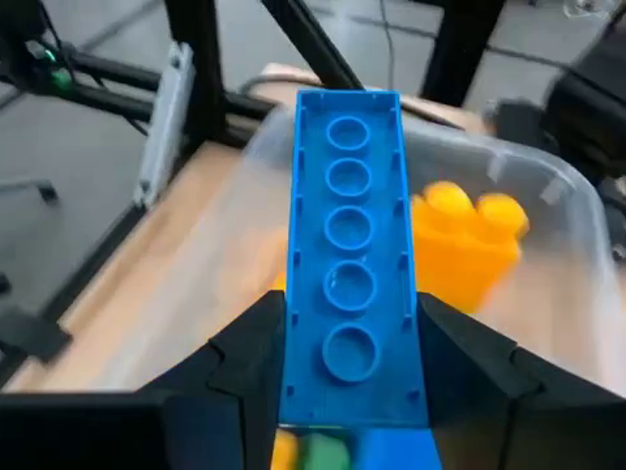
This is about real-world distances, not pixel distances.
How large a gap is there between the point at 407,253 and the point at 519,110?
47.8 cm

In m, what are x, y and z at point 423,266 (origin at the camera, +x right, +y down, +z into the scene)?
(0.070, 0.020, 0.268)

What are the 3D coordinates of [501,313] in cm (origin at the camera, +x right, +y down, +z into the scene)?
(15.6, 6.5, 35.1)

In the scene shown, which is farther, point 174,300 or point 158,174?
point 158,174

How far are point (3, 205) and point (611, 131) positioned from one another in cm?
171.0

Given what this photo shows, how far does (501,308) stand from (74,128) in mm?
1861

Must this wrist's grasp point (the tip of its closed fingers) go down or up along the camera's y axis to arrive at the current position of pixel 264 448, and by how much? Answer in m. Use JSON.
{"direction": "down", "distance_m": 0.020}

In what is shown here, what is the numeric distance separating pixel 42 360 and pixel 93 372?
0.038 meters

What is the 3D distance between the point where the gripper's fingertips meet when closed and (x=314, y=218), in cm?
2.6

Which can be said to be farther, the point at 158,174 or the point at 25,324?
the point at 158,174

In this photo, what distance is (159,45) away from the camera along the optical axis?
218.2cm

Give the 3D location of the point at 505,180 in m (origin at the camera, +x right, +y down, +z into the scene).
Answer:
(0.117, -0.033, 0.257)

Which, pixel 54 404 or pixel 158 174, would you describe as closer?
pixel 54 404

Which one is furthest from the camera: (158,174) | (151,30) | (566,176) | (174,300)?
(151,30)

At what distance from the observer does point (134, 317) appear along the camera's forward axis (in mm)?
326

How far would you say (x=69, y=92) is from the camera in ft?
1.614

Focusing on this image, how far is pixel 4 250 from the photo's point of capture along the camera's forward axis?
4.343 feet

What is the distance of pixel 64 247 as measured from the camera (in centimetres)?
135.3

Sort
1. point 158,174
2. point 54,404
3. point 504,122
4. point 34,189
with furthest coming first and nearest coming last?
1. point 34,189
2. point 504,122
3. point 158,174
4. point 54,404

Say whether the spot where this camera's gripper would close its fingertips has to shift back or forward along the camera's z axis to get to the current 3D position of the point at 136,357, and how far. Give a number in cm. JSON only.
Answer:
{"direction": "forward", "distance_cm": 4.6}

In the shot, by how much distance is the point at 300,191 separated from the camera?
0.389ft

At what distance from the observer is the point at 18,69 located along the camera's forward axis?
18.81 inches

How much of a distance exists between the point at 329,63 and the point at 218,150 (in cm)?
16.1

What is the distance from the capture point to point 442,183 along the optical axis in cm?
25.4

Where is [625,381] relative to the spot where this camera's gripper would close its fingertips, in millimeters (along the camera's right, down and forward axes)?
(109, 37, 51)

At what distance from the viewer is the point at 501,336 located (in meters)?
0.079
